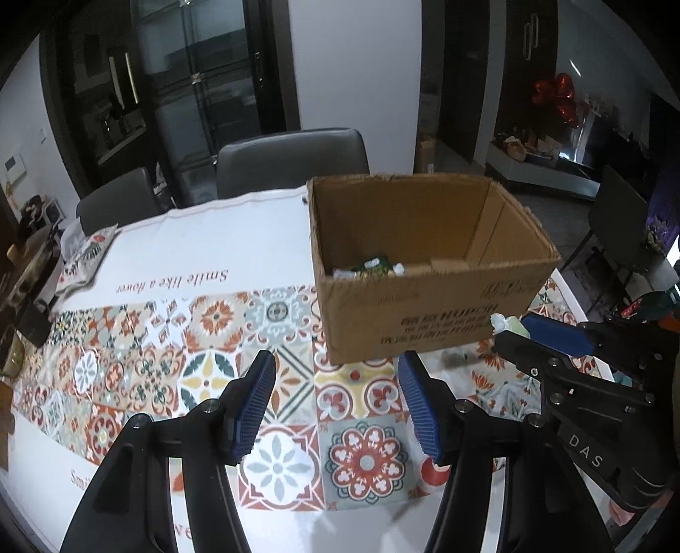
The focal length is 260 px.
- How far is pixel (x=363, y=288) from where the picture was taken?
(1) 1.8 inches (2) 3.6 inches (3) 7.0 inches
- (3)
- How far away does pixel (x=170, y=401) sit from the point where this was shot?
(1) 10.2 inches (2) 6.7 inches
- (1)
- Is it pixel (x=329, y=106) or pixel (x=499, y=384) that's closer to the camera?
(1) pixel (x=499, y=384) (2) pixel (x=329, y=106)
- (1)
- Determine whether pixel (x=528, y=386) is positioned farther from the camera than pixel (x=219, y=281).
(1) No (2) Yes
- (1)
